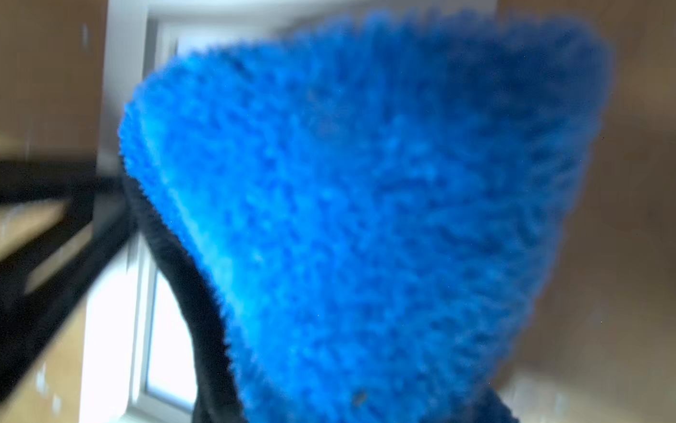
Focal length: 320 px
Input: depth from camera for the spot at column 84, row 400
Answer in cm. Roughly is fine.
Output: 17 cm
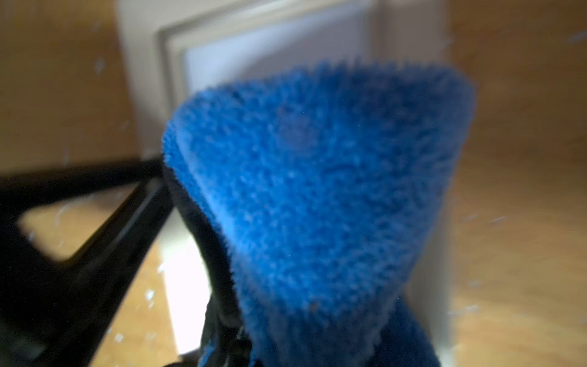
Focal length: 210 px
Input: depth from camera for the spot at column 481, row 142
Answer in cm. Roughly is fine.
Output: 9 cm
